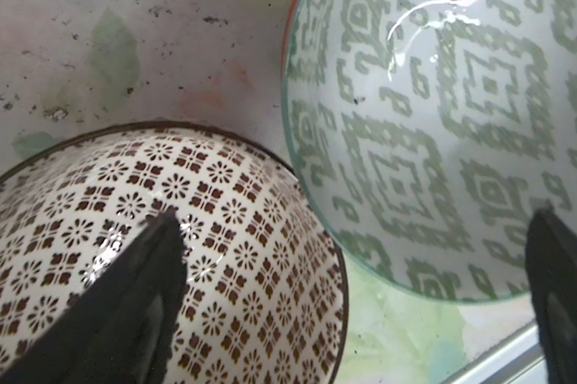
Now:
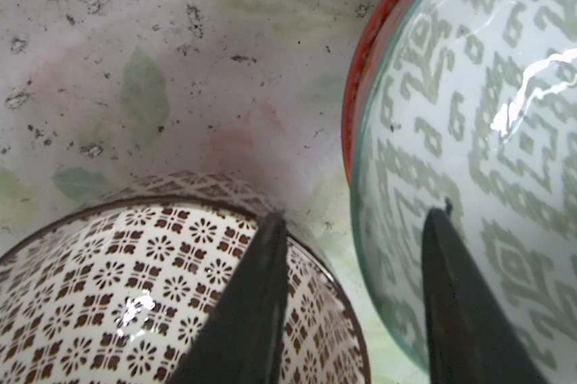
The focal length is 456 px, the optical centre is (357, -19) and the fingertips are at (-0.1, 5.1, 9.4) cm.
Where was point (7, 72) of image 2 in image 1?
out of view
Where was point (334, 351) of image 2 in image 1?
[309, 281]
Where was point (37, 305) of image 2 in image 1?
[7, 256]
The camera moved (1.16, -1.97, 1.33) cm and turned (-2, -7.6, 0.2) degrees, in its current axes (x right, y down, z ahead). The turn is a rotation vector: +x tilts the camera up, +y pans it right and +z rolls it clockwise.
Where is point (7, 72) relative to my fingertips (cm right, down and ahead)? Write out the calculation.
Match in image 1: out of view, so can't triangulate
Depth: about 17.0 cm
Right of the camera: about -13.1 cm
Down from the camera: about 3.2 cm
From the fingertips = (right, down, depth) - fingertips = (-13.1, 3.2, 17.0) - (-0.1, 5.1, 9.4) = (-13.0, -1.9, 7.6) cm
Is that point where the fingertips would close? no
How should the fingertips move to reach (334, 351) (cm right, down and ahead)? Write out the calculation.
Match in image 1: (309, 281)
Lens distortion: small
Corrected for the turn = (309, 281) rotated by (2, 7.6, -0.2) degrees = (371, 257)
Disparity in y = 257 - 351 = -94 px
Pixels from centre = 257 - (-19) = 276 px
Depth = (focal length * move down - pixels from centre * move ahead) / disparity = (456 * (-1.97) - 276 * 1.33) / (-94) = (-898.32 - 367.08) / (-94) = -1265.4 / (-94) = 13.5 cm
Right of the camera: about -0.7 cm
Down from the camera: about 10.3 cm
From the fingertips = (right, down, depth) - fingertips = (-0.7, 10.3, 13.5) - (-0.1, 5.1, 9.4) = (-0.6, 5.2, 4.1) cm
Is that point where the fingertips would close? no
